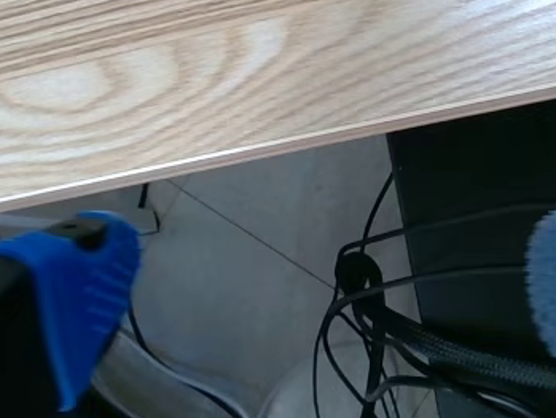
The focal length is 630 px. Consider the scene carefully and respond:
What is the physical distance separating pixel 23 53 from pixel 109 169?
0.044 metres

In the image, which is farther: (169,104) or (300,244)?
(300,244)

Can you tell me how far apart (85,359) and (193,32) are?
102mm

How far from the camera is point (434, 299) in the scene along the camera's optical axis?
391mm

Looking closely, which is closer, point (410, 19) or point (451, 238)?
point (410, 19)

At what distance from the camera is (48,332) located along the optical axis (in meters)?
0.096

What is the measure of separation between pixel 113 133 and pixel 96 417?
786 mm

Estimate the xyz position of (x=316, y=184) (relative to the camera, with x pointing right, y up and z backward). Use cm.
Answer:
(5.6, 3.6, -91.3)

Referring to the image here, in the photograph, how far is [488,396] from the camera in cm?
36.4

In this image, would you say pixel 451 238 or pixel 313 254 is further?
pixel 313 254

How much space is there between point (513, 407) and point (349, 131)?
258mm

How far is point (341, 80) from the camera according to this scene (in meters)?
0.169

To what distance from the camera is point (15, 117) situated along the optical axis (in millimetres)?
183

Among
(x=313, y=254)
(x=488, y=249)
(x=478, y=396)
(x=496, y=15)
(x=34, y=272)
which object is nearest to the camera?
(x=34, y=272)

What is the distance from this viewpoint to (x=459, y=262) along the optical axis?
390 mm

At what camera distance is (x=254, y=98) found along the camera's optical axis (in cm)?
17.2

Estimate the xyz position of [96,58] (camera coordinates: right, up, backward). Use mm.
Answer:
(-52, 43, -180)

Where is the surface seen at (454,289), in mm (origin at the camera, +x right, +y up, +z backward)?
(110, -50, -388)

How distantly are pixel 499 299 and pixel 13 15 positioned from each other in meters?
0.314

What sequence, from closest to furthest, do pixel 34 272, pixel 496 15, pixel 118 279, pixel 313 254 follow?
pixel 34 272
pixel 118 279
pixel 496 15
pixel 313 254

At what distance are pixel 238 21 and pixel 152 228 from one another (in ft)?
2.517

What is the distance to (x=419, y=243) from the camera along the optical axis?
395mm

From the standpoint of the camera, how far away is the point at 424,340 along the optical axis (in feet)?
1.248
